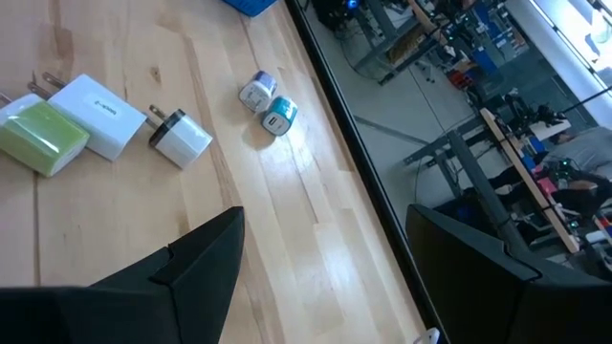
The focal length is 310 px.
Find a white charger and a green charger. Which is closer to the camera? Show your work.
White charger: pixel (182, 139), depth: about 22.7 cm
Green charger: pixel (43, 139), depth: about 16.3 cm
Compare the depths: 16.3 < 22.7
Closer to the camera: green charger
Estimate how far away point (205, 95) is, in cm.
30.7
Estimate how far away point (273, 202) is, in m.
0.301
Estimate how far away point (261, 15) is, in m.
0.482
